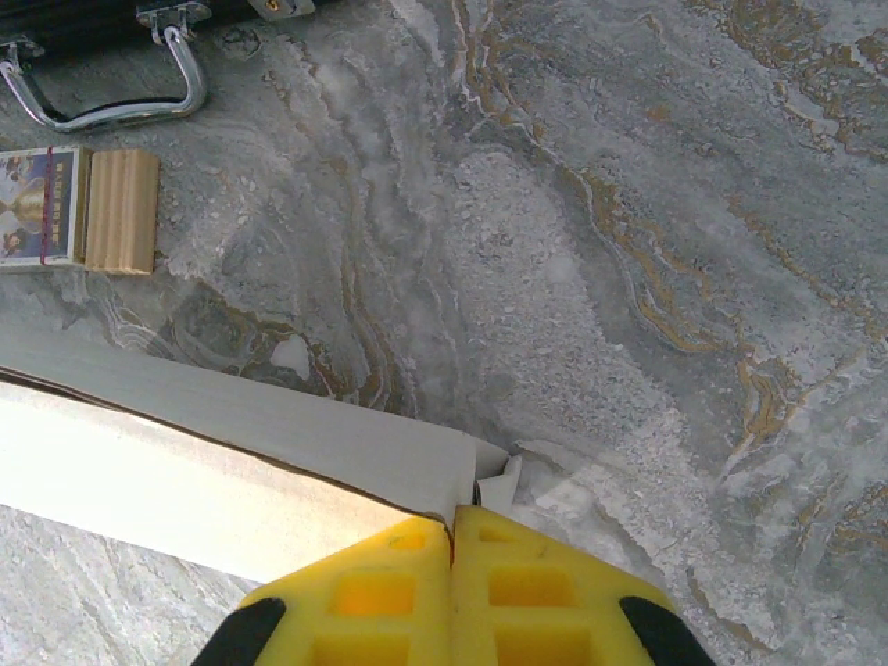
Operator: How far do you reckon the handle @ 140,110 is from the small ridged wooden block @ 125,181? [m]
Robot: 0.038
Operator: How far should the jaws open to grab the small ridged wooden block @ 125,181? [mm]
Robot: 32
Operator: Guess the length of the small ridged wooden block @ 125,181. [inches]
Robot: 2.4
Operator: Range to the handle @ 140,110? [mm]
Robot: 269
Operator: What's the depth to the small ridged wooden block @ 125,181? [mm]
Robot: 263
